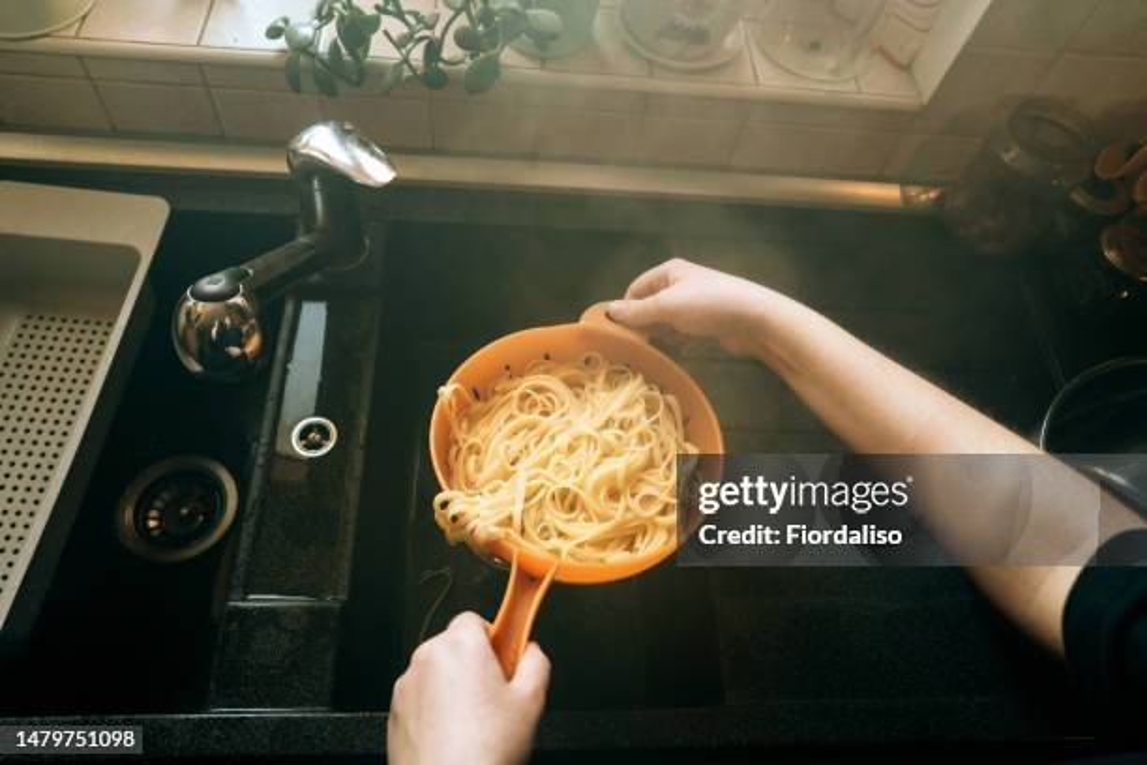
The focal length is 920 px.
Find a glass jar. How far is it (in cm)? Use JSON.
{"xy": [1020, 179], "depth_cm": 84.7}
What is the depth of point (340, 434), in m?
0.768
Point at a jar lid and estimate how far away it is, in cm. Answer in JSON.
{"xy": [1048, 143], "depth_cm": 83.8}
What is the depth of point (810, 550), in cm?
78.8
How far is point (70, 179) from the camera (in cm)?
86.9
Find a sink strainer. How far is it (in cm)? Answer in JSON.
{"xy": [177, 509], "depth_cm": 83.5}
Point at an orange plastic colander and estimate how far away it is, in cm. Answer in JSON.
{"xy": [568, 349], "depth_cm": 75.9}
